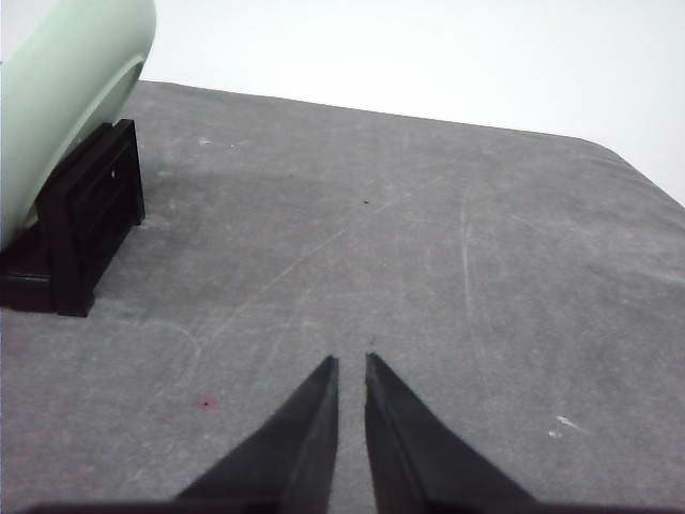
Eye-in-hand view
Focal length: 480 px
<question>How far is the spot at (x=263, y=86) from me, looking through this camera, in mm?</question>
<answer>679 millimeters.</answer>
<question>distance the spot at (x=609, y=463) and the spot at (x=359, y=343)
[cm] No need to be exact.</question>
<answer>15 centimeters.</answer>
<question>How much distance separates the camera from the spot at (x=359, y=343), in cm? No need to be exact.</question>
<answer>30 centimeters.</answer>
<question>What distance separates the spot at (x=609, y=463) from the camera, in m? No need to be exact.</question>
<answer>0.25 meters.</answer>
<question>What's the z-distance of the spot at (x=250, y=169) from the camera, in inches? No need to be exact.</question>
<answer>19 inches.</answer>
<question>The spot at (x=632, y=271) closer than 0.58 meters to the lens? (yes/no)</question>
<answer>Yes.</answer>
